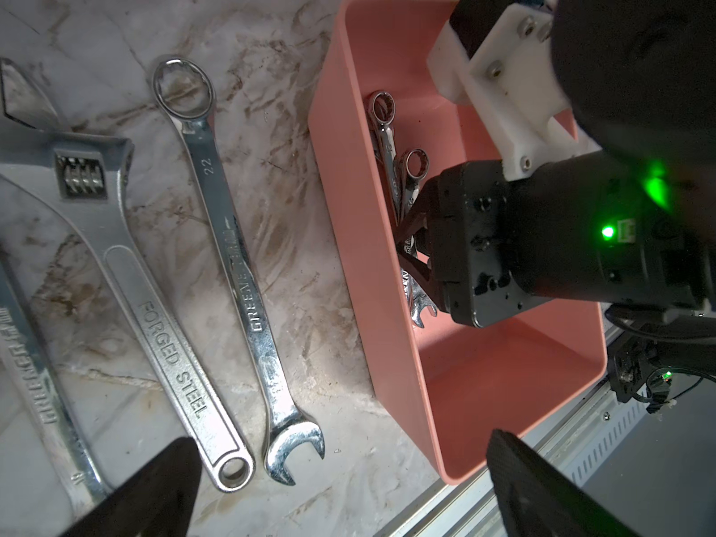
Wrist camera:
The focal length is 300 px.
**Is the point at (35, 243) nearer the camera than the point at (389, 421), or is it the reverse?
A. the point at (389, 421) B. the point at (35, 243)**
B.

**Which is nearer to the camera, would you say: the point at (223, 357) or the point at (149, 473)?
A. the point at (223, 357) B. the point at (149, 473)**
B.

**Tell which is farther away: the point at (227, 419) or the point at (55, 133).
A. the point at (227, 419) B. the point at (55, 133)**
A.

